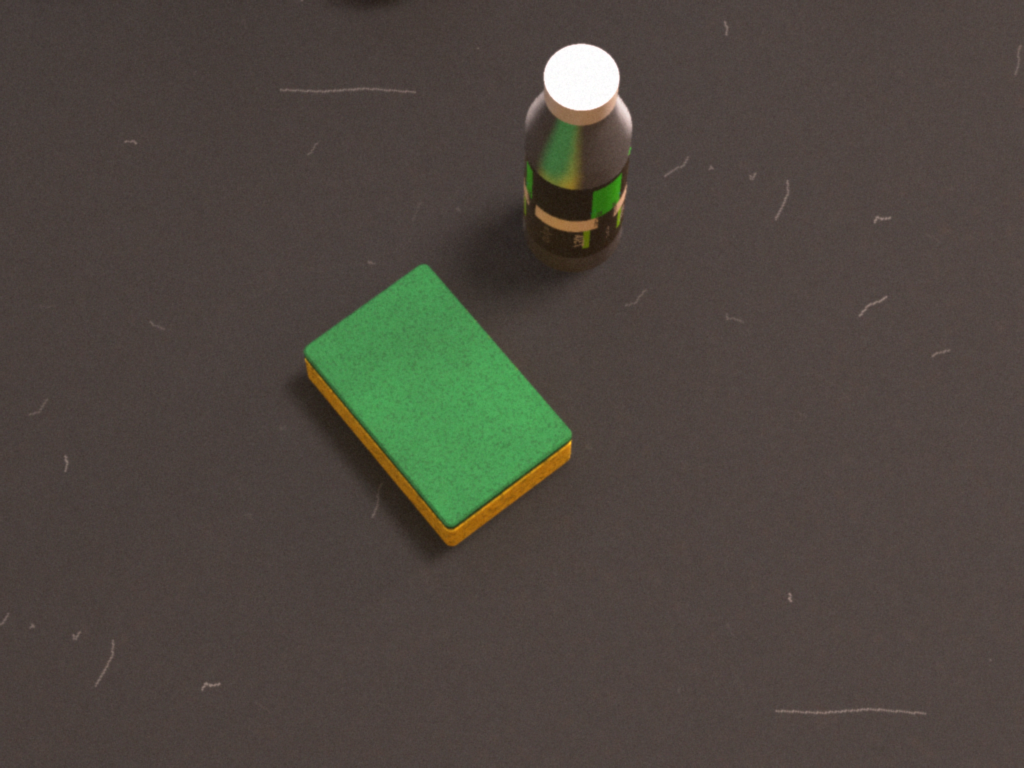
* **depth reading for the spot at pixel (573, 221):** 1.05 m.
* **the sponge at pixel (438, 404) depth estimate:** 1.05 m.
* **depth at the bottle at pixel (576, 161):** 1.01 m.
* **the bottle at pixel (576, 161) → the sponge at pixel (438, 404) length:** 0.12 m.
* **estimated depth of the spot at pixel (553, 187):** 1.03 m.
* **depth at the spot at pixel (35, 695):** 1.03 m.
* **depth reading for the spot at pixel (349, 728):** 1.02 m.
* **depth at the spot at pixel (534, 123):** 1.01 m.
